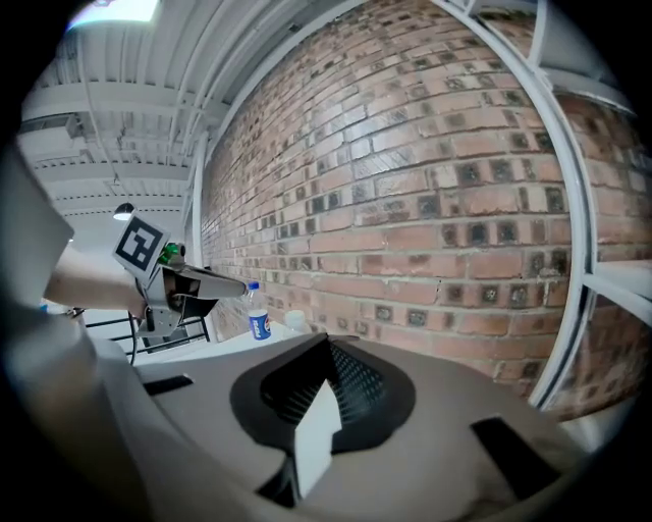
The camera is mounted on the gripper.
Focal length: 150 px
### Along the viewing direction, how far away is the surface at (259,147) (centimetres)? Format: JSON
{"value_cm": 68.2}

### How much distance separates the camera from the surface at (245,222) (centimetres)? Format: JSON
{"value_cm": 80.7}

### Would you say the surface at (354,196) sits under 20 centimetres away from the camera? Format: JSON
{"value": false}

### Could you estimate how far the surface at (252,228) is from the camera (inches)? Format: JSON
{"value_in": 29.7}

